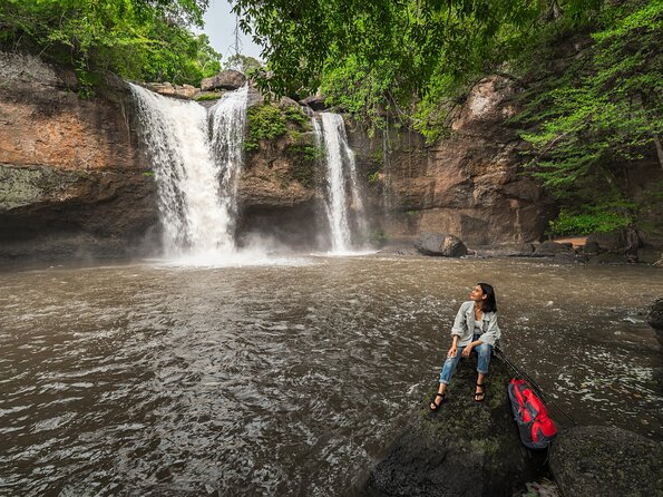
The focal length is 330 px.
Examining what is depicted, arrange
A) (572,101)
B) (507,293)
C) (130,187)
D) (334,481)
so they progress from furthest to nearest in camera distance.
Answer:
1. (130,187)
2. (572,101)
3. (507,293)
4. (334,481)

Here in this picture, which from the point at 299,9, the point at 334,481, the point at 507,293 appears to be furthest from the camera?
the point at 507,293

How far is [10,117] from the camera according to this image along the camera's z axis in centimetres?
1443

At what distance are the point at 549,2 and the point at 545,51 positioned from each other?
11643mm

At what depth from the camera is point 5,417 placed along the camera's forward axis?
11.7 ft

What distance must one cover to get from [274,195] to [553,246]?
53.0ft

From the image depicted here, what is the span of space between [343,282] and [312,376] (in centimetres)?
614

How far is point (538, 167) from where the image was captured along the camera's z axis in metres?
18.6

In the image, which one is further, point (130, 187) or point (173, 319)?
point (130, 187)

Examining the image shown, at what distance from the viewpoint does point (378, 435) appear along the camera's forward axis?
3187 mm

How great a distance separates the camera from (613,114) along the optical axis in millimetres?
11044

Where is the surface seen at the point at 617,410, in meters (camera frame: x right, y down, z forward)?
(3.02, 1.71, 3.35)

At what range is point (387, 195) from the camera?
2265 cm

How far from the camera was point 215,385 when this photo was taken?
424cm

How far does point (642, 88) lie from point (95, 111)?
22.9 meters

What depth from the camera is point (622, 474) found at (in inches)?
87.7

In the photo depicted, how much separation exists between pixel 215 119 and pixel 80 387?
18565 mm

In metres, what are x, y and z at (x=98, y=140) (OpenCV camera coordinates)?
(-11.15, -5.18, 16.53)

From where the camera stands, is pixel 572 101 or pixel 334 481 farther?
pixel 572 101

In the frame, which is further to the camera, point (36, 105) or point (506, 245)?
point (506, 245)

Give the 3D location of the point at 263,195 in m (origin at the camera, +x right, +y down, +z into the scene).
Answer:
(-4.03, -3.18, 20.16)

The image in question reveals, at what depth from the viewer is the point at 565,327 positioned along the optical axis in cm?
601

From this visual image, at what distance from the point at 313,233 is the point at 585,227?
51.2 ft
